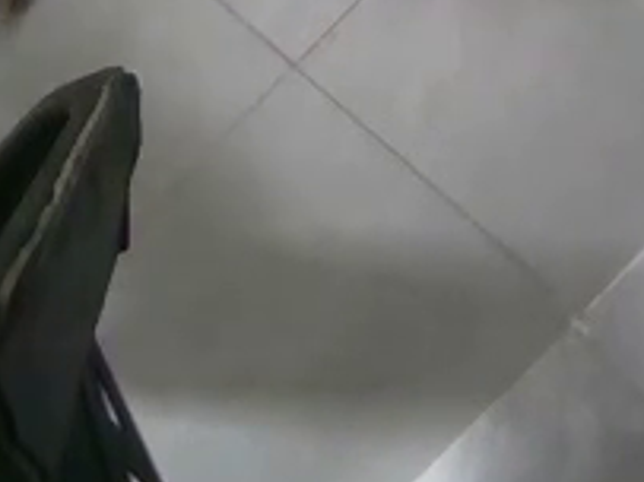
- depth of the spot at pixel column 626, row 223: 0.82 meters.
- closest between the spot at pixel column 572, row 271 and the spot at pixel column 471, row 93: The spot at pixel column 471, row 93.
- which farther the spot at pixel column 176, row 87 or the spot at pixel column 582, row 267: The spot at pixel column 582, row 267.
